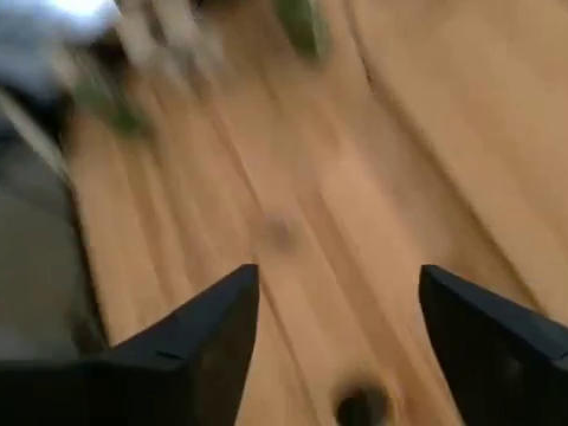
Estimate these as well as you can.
point (156, 290) distance from viewpoint:
50.9 cm.
depth difference (point (217, 204) farther than point (408, 148)):
7.6 cm.
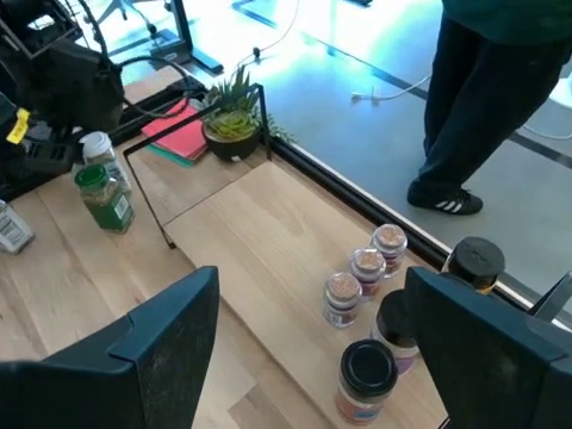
point (418, 107) distance from viewpoint:
208.3 cm.
depth difference (point (323, 110) farther than point (296, 204)):
156.7 cm.
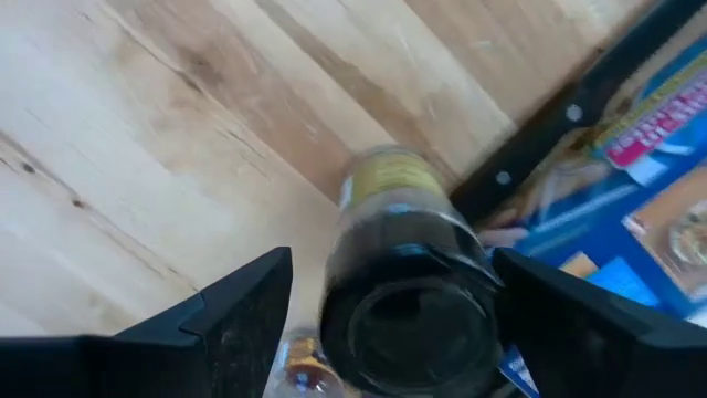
point (442, 240) distance from viewpoint:
8.7 cm.
depth difference (point (41, 261) farther than point (593, 119)):
3.7 cm.
